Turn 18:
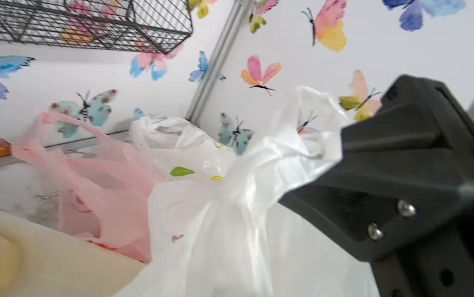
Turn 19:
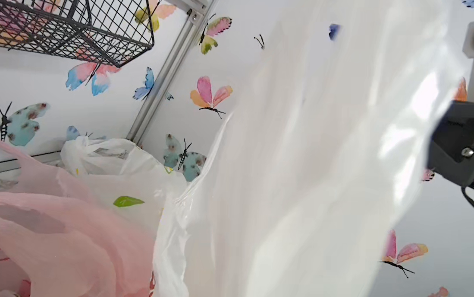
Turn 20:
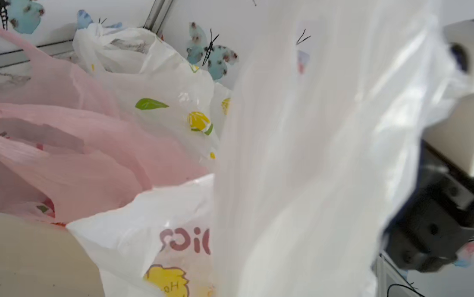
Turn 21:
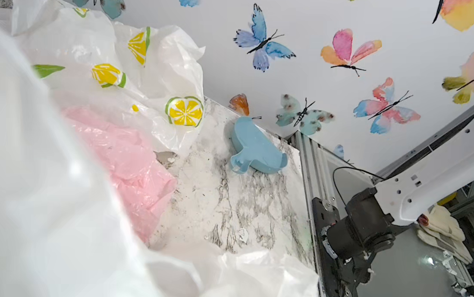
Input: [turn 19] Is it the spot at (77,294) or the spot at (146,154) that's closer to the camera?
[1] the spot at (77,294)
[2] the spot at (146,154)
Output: 1
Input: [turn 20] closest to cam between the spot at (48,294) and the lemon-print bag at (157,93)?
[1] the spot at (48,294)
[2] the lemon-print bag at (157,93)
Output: 1
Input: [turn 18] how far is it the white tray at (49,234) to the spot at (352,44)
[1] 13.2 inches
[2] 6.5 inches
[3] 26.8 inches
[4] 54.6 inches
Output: 3
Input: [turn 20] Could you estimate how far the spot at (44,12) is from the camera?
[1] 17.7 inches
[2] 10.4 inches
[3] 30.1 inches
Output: 1
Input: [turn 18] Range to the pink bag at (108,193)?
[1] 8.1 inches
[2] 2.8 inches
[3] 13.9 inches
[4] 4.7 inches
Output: 3
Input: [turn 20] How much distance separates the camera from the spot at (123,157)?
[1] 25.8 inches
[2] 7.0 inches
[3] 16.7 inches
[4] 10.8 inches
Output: 4
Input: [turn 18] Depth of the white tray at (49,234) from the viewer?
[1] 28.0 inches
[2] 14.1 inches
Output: 2
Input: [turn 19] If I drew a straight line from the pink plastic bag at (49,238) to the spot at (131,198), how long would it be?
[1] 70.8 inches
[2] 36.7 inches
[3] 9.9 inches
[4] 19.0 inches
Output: 3
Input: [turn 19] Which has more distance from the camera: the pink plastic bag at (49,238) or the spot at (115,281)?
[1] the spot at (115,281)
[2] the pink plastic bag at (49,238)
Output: 1
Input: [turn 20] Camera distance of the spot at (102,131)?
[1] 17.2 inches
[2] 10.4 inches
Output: 2
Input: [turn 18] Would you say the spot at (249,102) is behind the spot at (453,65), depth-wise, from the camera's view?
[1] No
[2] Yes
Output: 2
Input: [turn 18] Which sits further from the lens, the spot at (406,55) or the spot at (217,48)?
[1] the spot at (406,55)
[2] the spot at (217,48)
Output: 2
